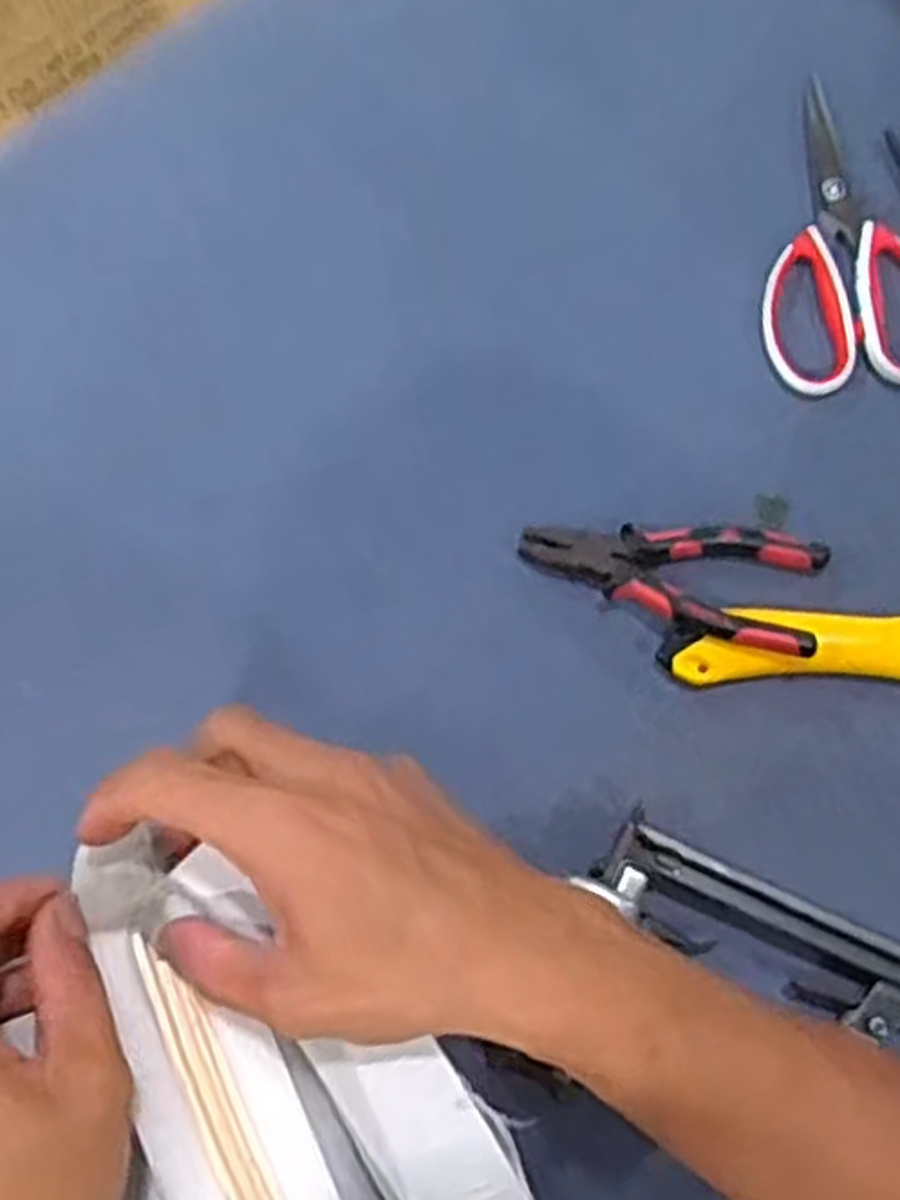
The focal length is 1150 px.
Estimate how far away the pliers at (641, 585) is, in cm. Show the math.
Edges: (536, 526), (806, 574)
Real span across the line of sight: about 14.0 cm
Apparent span = sqrt((806 - 536)^2 + (574 - 526)^2) = 274 px
Depth = focal length * real span / apparent span = 1150 * 14.0 / 274 = 58.8 cm
